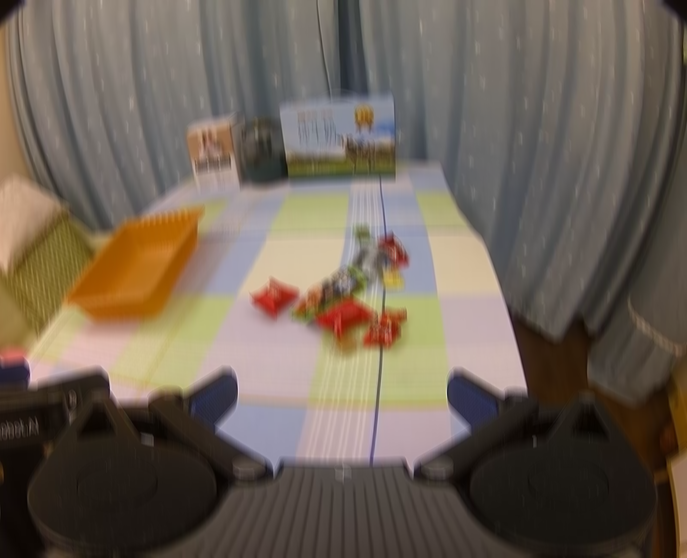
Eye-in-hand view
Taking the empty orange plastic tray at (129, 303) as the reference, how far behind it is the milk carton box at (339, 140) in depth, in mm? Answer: 306 millimetres, approximately.
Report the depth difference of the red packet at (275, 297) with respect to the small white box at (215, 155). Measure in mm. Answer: I'd say -324 millimetres.
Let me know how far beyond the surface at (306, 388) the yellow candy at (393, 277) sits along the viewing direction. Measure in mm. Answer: Close to 114 millimetres.
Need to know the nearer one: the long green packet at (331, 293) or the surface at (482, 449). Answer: The surface at (482, 449), I think.
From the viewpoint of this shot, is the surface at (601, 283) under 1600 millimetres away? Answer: yes
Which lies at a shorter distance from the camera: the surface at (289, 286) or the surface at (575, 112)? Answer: It looks like the surface at (289, 286) is nearer.
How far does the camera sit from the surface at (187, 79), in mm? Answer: Looks like 770 millimetres.
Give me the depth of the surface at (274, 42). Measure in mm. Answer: It's roughly 740 millimetres from the lens.
